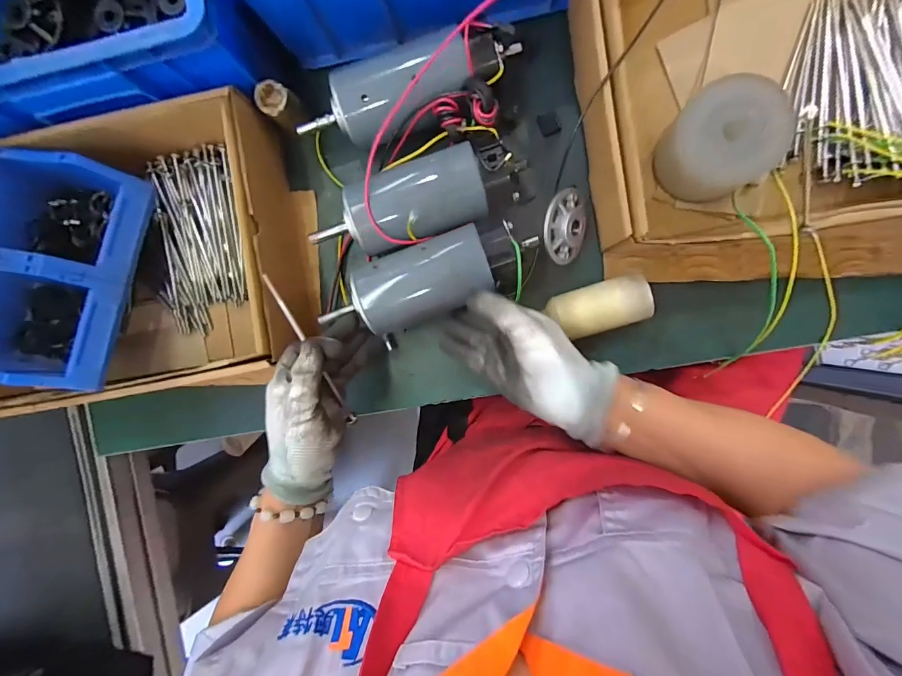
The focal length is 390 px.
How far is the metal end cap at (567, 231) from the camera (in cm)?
38.6
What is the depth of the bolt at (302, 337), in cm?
35.4
